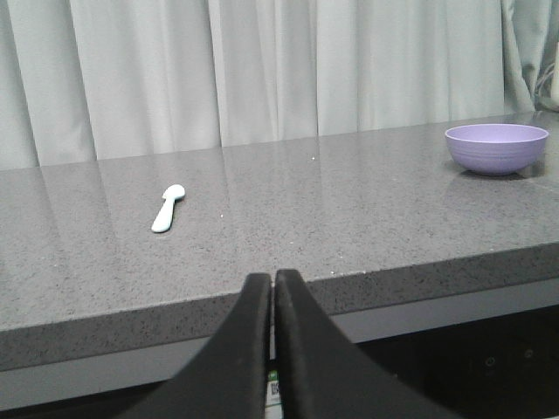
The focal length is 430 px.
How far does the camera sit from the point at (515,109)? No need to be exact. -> Approximately 110cm.
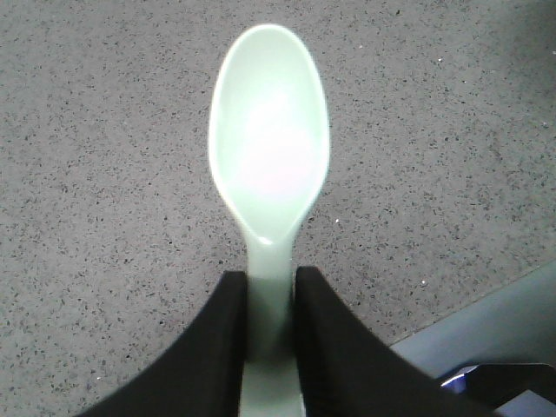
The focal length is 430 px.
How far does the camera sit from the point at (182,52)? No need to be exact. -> Approximately 39cm.
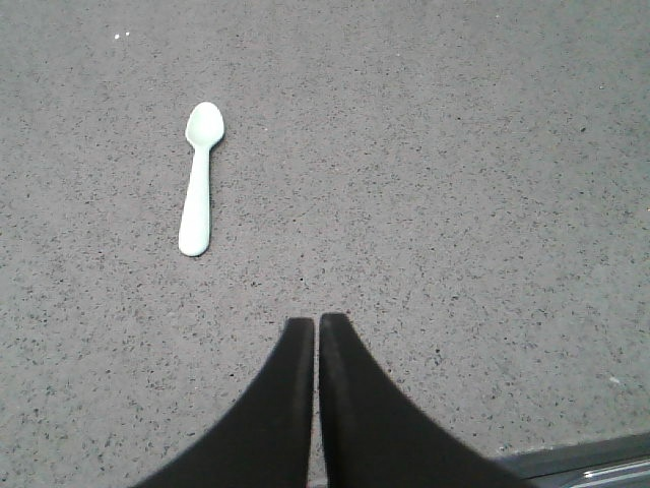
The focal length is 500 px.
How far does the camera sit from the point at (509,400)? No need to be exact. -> Approximately 30cm.
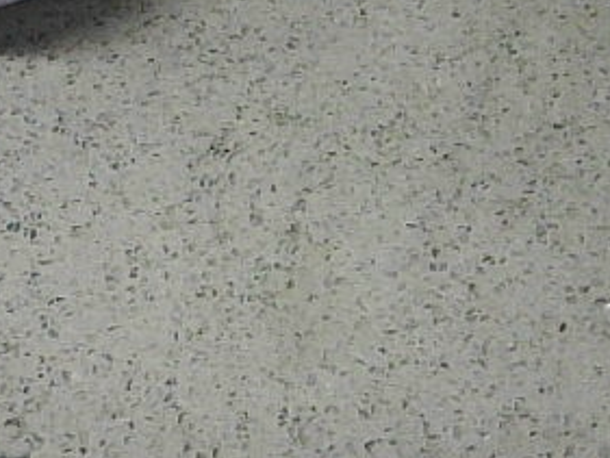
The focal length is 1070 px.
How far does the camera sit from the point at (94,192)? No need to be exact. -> Approximately 32cm.
